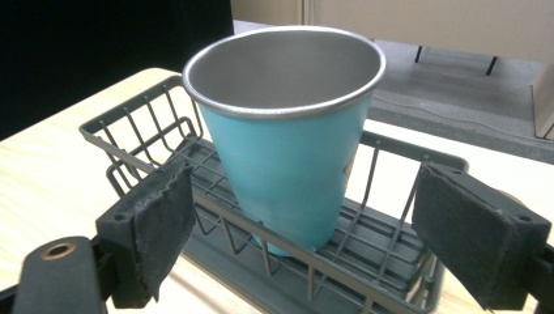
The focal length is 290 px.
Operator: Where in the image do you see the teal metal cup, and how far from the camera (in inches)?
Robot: (x=288, y=149), 4.2in
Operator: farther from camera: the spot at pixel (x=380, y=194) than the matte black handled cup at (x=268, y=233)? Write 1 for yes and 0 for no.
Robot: I don't see the matte black handled cup anywhere in the frame.
